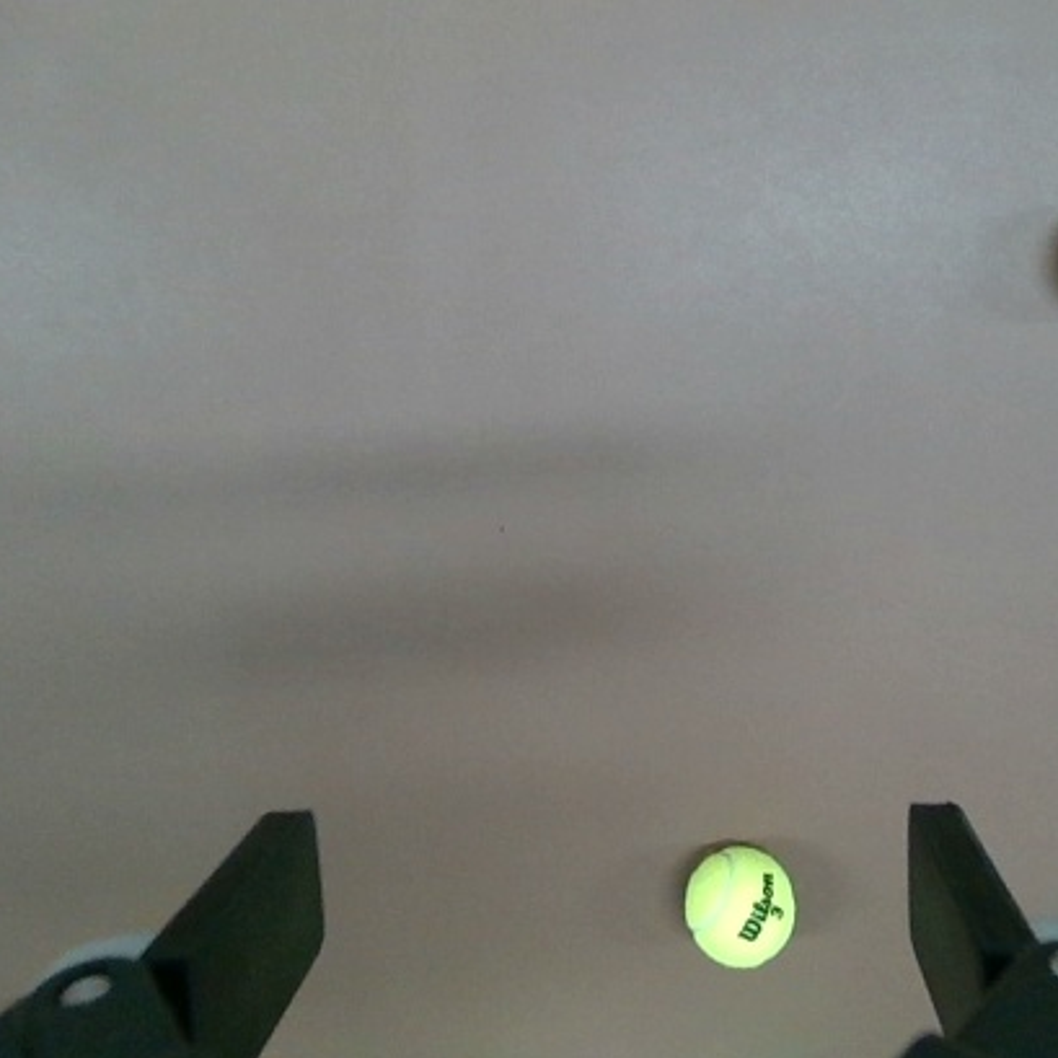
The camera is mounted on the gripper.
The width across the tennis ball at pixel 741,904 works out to 6 cm.
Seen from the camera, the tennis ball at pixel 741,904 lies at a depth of 59 cm.
